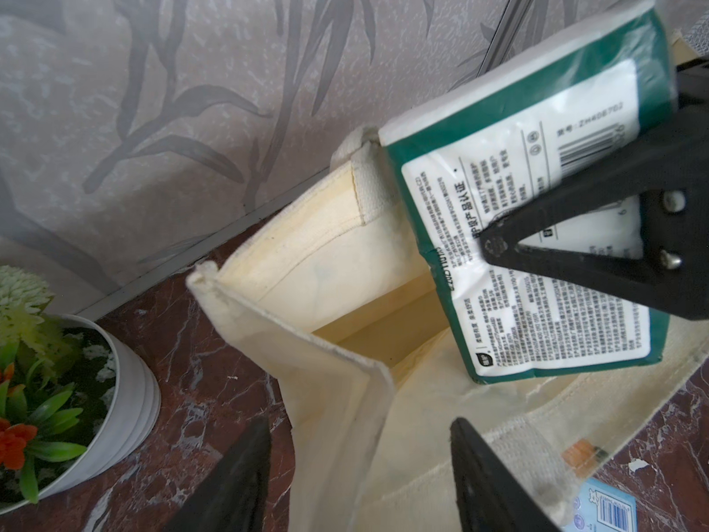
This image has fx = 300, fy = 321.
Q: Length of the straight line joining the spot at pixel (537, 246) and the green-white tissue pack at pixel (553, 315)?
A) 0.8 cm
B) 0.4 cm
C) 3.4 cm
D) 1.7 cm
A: C
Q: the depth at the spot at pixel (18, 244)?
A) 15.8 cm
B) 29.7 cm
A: B
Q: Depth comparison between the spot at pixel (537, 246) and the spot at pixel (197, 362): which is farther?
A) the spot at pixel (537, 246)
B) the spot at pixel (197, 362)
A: B
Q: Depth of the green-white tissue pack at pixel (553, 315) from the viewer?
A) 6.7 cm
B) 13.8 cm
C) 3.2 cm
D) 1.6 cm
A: B
